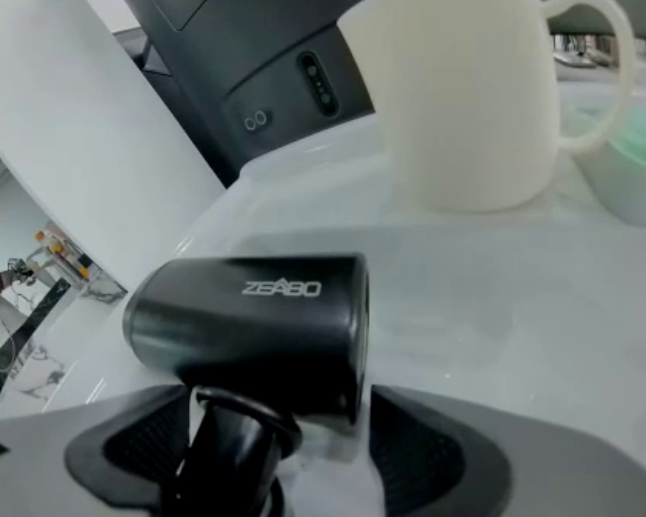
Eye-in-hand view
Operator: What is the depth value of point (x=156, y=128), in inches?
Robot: 10.6 in
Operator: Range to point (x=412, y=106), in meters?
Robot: 0.096 m
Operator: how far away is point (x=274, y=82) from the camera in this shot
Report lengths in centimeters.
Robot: 27.2 cm
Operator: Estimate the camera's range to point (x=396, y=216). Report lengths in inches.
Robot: 5.8 in
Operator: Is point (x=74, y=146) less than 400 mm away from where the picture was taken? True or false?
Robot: true
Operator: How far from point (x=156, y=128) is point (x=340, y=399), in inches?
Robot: 16.0 in
